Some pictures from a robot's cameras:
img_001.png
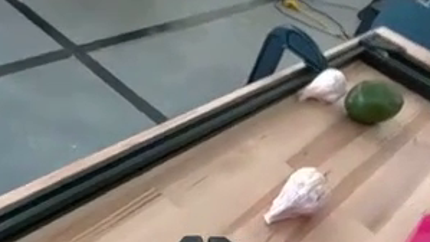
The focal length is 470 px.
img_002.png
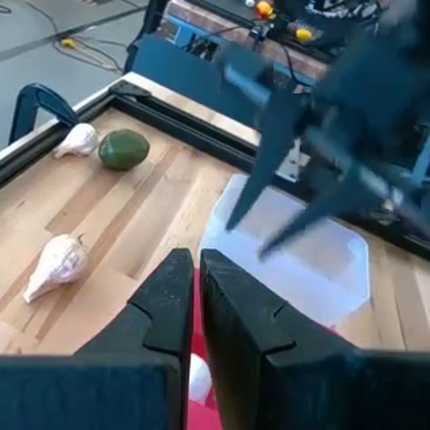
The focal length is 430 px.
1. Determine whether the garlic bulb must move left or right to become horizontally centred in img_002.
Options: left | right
right
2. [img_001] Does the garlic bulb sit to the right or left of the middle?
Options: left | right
right
